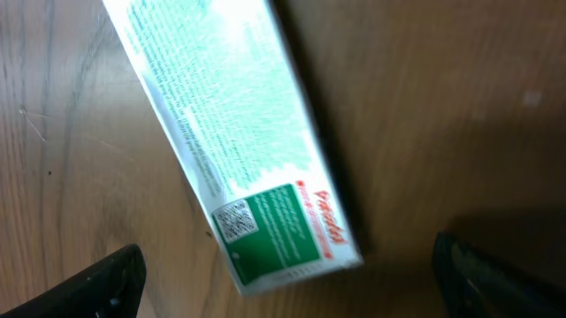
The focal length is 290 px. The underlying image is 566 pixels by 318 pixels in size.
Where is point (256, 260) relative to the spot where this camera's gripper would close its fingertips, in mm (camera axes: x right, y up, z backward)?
(-9, -7, -22)

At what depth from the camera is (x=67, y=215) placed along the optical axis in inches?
6.05

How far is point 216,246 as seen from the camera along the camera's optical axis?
0.14 m

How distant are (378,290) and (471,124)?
8.4 cm

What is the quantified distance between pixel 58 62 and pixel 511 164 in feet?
0.66

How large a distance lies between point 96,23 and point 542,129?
186 millimetres

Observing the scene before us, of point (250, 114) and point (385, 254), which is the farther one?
point (385, 254)

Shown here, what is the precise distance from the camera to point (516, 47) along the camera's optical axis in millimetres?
101

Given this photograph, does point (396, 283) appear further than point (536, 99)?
Yes

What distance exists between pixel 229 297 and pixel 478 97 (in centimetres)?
14.6

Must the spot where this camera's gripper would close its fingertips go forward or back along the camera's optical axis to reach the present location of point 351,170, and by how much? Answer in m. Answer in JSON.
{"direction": "forward", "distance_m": 0.028}

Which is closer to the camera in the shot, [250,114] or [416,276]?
[250,114]

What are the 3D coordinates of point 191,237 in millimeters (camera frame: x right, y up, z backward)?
(-45, -40, -144)

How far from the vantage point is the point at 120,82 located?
129 mm

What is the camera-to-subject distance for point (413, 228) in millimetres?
125

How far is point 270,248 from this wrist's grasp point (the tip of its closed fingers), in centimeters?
2.0

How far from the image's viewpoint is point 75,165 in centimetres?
14.5

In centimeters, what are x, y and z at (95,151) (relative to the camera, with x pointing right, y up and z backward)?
(-9.2, 0.3, -14.1)

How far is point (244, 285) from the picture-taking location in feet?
0.40

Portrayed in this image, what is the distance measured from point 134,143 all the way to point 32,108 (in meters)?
0.06

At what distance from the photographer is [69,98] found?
0.14 meters

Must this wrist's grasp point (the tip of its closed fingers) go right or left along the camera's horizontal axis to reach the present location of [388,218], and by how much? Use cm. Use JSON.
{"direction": "right", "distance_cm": 4.8}

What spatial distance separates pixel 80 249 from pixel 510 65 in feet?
0.72

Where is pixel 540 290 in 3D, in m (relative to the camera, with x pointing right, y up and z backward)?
(0.055, -0.028, -0.060)

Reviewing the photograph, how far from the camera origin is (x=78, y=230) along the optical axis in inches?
6.10
